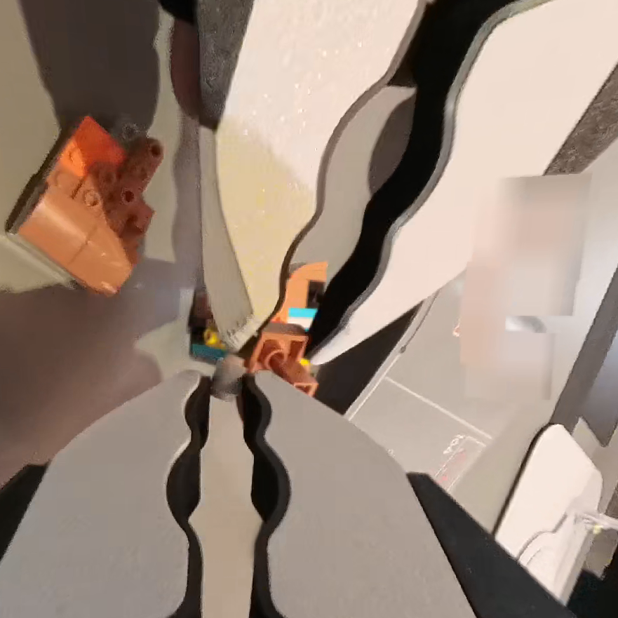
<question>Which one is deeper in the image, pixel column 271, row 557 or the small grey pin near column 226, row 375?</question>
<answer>the small grey pin near column 226, row 375</answer>
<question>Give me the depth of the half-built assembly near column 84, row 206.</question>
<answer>approximately 15.9 centimeters</answer>
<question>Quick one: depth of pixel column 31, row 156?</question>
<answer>approximately 16.1 centimeters</answer>
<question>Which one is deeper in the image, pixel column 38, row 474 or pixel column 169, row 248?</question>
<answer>pixel column 169, row 248</answer>
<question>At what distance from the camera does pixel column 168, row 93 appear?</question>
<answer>approximately 19.2 centimeters</answer>
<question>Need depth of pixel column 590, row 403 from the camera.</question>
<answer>approximately 48.2 centimeters</answer>
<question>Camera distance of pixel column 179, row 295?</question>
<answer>approximately 20.0 centimeters</answer>
